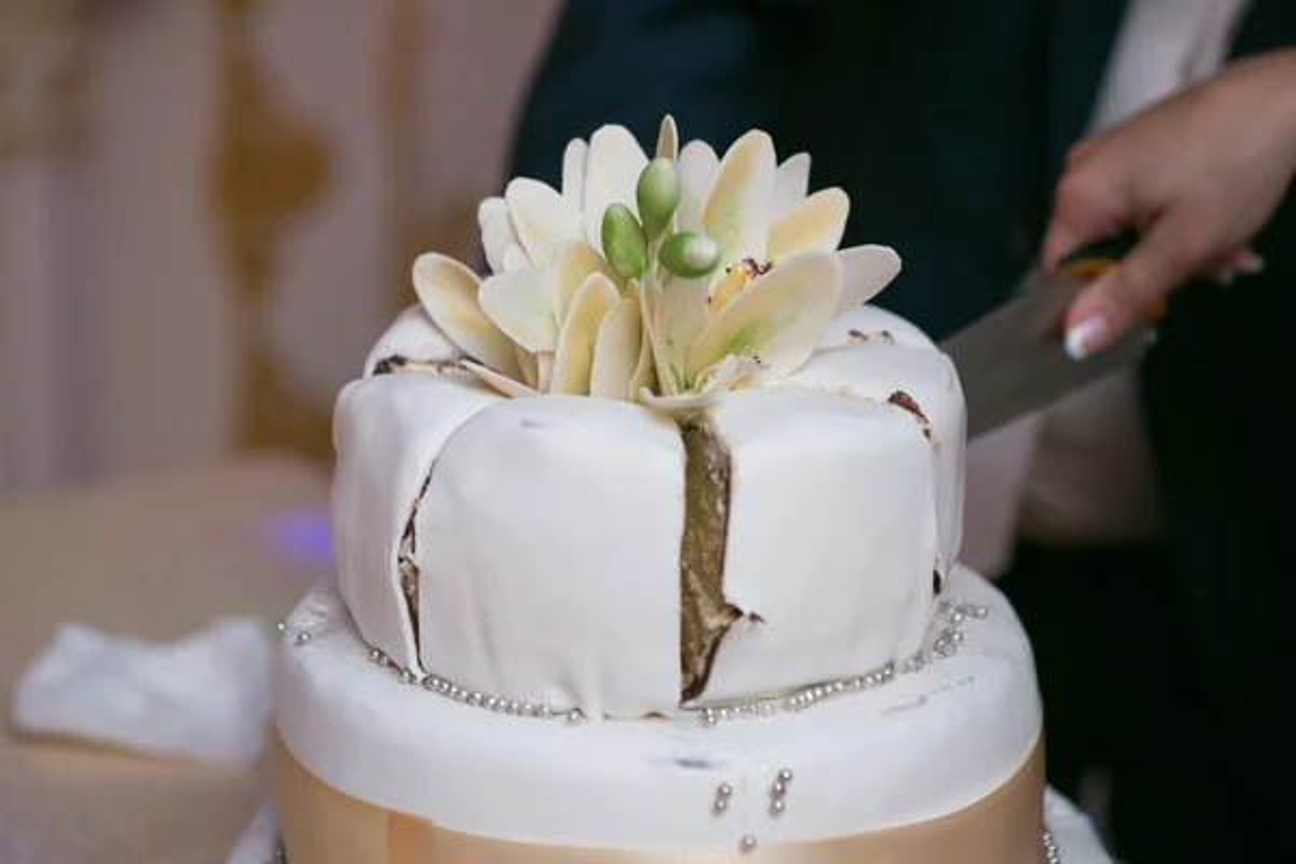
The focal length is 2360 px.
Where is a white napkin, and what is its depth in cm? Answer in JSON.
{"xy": [154, 692], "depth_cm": 102.9}
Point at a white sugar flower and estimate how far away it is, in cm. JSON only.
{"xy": [653, 273], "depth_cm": 76.2}
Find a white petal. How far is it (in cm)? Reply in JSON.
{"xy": [774, 318], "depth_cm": 77.0}
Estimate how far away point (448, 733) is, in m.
0.736
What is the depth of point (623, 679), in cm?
73.3
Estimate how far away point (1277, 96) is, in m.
0.973
